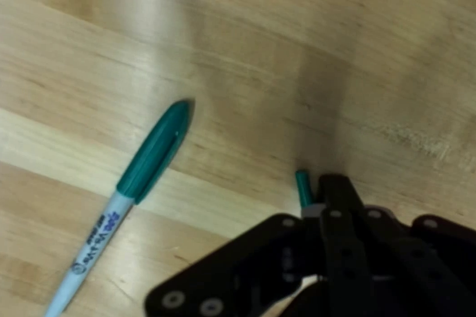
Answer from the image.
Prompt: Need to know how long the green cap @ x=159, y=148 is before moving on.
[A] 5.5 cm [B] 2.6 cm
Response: A

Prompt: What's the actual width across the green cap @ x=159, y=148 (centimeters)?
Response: 1.5 cm

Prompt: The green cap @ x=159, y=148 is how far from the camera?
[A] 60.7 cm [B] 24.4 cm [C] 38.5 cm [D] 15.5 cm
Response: D

